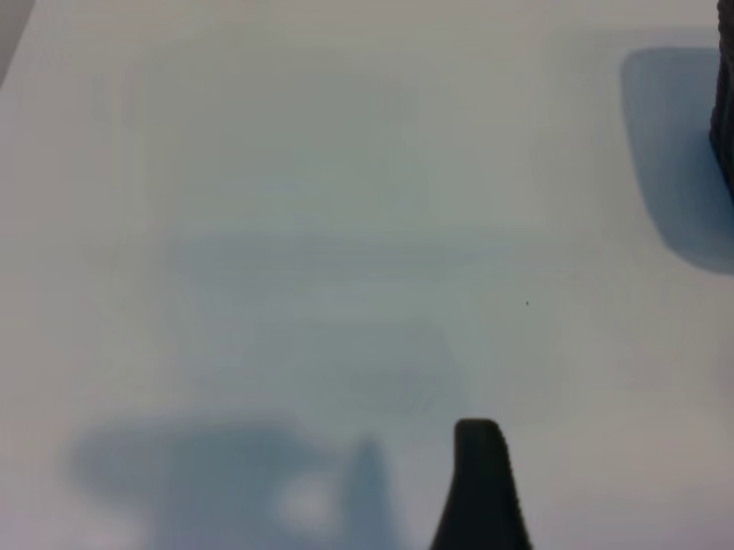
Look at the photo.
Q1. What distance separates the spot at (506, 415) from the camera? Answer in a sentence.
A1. The spot at (506, 415) appears at a camera distance of 259 millimeters.

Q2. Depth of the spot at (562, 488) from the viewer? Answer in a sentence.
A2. The range from the camera to the spot at (562, 488) is 244 millimeters.

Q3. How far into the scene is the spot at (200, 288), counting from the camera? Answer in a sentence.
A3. From the viewpoint of this photo, the spot at (200, 288) is 288 millimeters away.

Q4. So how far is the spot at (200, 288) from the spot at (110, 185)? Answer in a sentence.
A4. The vector from the spot at (200, 288) to the spot at (110, 185) has a length of 84 millimeters.

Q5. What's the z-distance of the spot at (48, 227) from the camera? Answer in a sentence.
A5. From the viewpoint of this photo, the spot at (48, 227) is 304 millimeters away.

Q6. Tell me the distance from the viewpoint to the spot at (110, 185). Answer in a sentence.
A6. The photo places the spot at (110, 185) at a depth of 319 millimeters.

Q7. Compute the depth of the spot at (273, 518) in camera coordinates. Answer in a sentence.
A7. From where the picture was taken, the spot at (273, 518) is about 236 millimeters away.

